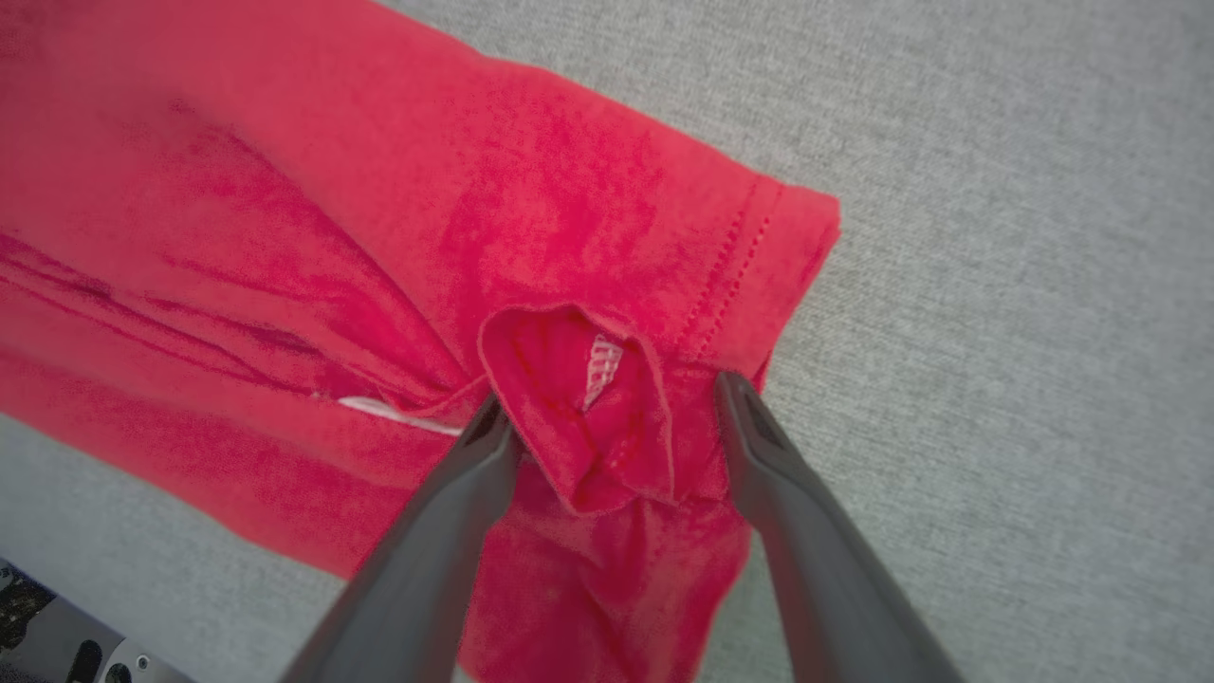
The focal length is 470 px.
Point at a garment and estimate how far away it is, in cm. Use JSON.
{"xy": [339, 219], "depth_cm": 10.2}
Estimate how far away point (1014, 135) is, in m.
0.11
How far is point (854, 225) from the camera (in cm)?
10.9
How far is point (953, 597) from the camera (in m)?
0.10
